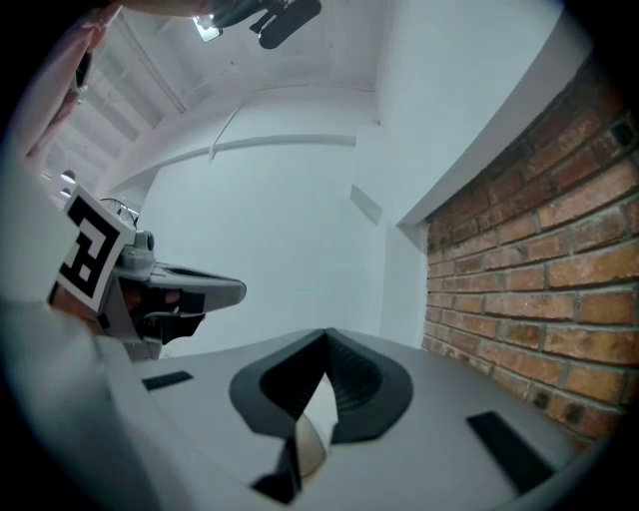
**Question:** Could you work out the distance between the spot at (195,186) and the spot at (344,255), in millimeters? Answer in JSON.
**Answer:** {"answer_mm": 1368}

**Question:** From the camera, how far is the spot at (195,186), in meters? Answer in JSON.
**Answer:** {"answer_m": 1.002}

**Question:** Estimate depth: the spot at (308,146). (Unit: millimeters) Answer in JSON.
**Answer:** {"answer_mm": 1000}

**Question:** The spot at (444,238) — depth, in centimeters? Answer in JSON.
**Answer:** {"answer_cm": 49.2}

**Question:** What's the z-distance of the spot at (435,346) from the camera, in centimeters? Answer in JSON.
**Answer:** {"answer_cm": 43.1}

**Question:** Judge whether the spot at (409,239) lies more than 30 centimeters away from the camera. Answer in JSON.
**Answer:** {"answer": true}

